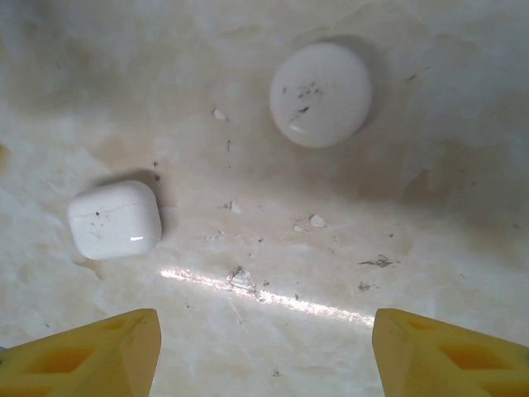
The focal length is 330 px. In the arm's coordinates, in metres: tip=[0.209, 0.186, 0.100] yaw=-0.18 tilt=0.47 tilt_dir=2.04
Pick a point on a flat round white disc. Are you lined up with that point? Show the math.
Flat round white disc: pixel (321, 93)
Where the gripper would land: (313, 252)
Offset right in the image: about 0.007 m
Offset up in the image: about 0.080 m
Image right, in the arm's axes = (cos(yaw), sin(yaw)) = (cos(-0.18), sin(-0.18)) = (0.984, -0.179)
Image up, in the arm's axes = (-sin(yaw), cos(yaw)) = (0.179, 0.984)
Move = offset right * image right + offset up * image up = 0.007 * (0.984, -0.179) + 0.080 * (0.179, 0.984) = (0.021, 0.077) m
Target = tip + move = (0.209, 0.186) + (0.021, 0.077) = (0.230, 0.263) m
Length of the move = sqrt(0.021^2 + 0.077^2) = 0.080 m
Lined up (within 0.02 m)? 0.080 >= 0.02, so no
